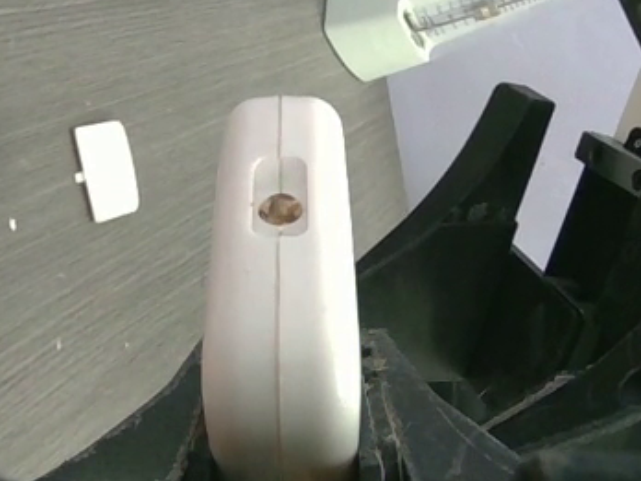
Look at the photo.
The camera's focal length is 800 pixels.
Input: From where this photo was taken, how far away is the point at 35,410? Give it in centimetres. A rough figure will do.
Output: 36 cm.
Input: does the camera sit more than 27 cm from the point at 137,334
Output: Yep.
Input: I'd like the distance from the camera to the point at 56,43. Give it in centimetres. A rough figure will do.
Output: 39 cm.
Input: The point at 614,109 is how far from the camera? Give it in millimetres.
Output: 769 mm.
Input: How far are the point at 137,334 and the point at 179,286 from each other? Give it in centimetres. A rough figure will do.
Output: 5 cm.
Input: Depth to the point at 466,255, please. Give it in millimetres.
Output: 245 mm.
